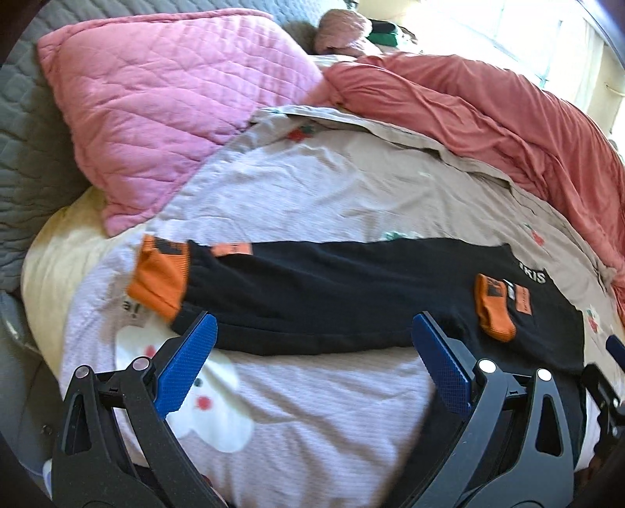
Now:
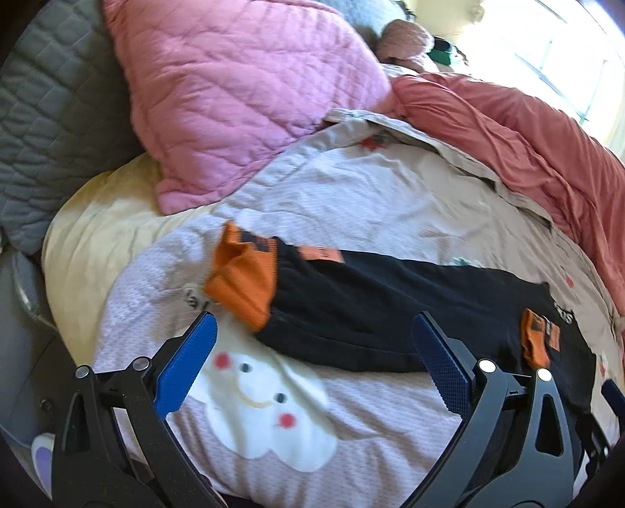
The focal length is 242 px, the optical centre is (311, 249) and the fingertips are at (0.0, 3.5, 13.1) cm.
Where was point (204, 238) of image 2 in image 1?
[135, 251]
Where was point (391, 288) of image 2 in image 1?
[301, 271]
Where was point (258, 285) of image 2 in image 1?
[167, 283]
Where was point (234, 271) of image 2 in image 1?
[145, 274]
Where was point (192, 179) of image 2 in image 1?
[128, 202]
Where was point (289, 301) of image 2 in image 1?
[198, 294]
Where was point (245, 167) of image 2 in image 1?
[174, 182]
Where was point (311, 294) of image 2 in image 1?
[218, 286]
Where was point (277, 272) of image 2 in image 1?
[188, 271]
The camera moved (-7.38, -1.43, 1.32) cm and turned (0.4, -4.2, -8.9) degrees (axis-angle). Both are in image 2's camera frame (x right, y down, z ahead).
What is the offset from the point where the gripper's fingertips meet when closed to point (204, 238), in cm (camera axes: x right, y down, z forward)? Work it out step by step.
Match in image 1: (135, 251)
Lens distortion: too large to triangulate
Depth ≈ 21.6 cm
Right of the camera ≈ -10.3 cm
Down from the camera ≈ -1.1 cm
Offset = (right, down, depth) - fingertips = (-10.3, -1.1, 21.6) - (0.0, 3.5, 13.1) = (-10.3, -4.6, 8.5) cm
Would the fingertips close on that exact spot? no
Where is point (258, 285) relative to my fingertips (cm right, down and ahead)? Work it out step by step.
Match in image 1: (167, 283)
Lens distortion: too large to triangulate
Depth ≈ 17.7 cm
Right of the camera = (x - centre x) * depth / focal length = (258 - 311) * 17.7 / 242 = -3.9 cm
Down from the camera = (y - centre y) * depth / focal length = (285 - 249) * 17.7 / 242 = 2.6 cm
Offset = (right, down, depth) - fingertips = (-3.9, 2.6, 17.7) - (0.0, 3.5, 13.1) = (-3.9, -0.9, 4.6) cm
Would the fingertips close on that exact spot? no
